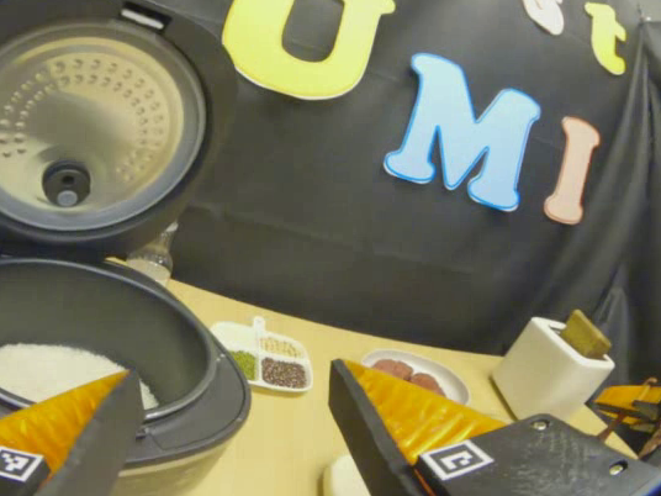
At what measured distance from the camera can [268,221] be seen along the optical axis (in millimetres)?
827

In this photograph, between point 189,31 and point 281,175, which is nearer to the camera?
point 189,31

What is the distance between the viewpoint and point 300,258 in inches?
34.40

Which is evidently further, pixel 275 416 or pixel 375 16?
pixel 375 16

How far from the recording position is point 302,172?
31.94 inches

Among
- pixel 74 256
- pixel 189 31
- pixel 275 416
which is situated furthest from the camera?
pixel 275 416

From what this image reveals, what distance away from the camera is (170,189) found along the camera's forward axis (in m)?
0.363

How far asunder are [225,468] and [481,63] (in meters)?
1.019

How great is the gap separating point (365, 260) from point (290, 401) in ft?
1.505

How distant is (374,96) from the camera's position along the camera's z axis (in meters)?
0.800

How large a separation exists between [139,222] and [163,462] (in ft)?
0.877

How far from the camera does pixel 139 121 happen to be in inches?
11.74

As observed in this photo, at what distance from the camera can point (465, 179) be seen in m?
0.916

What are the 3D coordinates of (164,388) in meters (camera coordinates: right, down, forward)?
(-0.146, 0.159, 0.333)

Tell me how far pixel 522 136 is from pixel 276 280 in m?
0.737

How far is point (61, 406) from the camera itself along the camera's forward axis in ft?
0.327

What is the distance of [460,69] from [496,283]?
2.070 ft

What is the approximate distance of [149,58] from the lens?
24.8 cm

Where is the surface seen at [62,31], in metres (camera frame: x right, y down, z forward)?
(-0.179, -0.167, 0.185)

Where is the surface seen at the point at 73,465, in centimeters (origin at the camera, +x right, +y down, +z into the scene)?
(-5.8, 6.8, 7.0)

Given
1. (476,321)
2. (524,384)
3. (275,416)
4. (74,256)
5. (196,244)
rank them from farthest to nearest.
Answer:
(476,321), (196,244), (524,384), (275,416), (74,256)

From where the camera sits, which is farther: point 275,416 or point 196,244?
point 196,244

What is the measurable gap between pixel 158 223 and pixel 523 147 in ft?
2.988
